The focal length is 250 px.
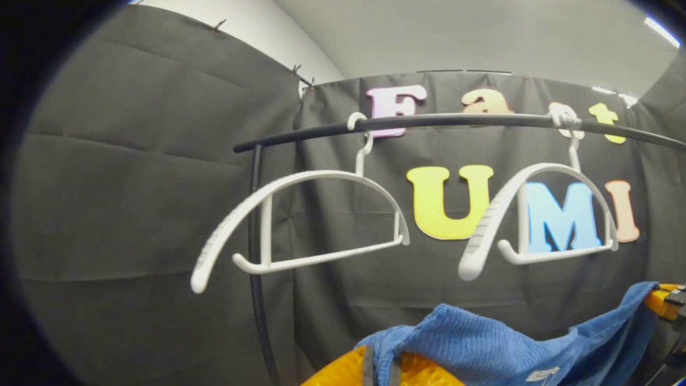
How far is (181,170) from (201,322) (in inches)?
21.35

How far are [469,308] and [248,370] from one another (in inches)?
33.25

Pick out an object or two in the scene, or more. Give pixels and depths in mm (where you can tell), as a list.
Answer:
- white hangers (300, 226)
- blue knit garment (497, 357): 87 mm

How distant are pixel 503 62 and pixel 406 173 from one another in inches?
89.43

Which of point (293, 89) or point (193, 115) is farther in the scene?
point (293, 89)

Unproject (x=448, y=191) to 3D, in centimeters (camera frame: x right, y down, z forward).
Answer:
(38.7, -1.4, 86.3)

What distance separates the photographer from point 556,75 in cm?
173.2

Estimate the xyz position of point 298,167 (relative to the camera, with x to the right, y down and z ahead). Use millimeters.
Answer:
(-189, -123, 1040)

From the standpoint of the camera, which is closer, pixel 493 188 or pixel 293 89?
pixel 493 188

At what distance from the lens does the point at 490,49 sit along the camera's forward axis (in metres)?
1.745

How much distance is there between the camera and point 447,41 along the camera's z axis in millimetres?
1806

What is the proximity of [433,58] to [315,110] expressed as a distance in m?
1.872

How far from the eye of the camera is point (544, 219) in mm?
647

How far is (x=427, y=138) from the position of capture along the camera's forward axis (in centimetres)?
94.9

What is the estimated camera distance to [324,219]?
0.937m

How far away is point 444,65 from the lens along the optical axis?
2.222m

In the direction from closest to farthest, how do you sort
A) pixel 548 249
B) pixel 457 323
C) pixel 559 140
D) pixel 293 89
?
pixel 457 323 → pixel 548 249 → pixel 559 140 → pixel 293 89

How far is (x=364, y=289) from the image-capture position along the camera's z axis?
2.637ft
